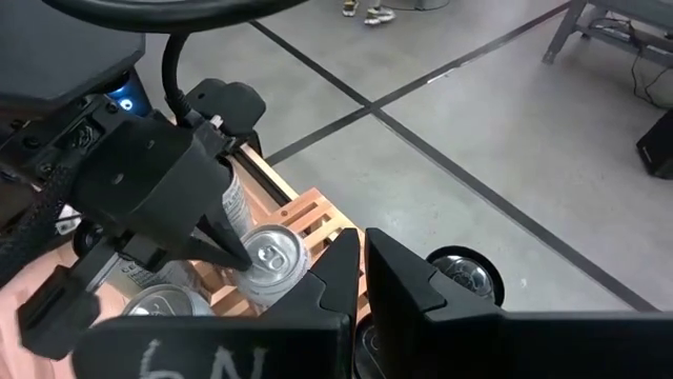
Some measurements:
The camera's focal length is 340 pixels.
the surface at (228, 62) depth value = 2.47 metres
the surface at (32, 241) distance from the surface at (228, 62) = 2.58 metres
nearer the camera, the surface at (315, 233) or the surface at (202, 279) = The surface at (202, 279)
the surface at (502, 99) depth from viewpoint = 2.21 metres
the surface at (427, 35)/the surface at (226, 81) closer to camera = The surface at (226, 81)
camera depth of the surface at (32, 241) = 0.15 metres
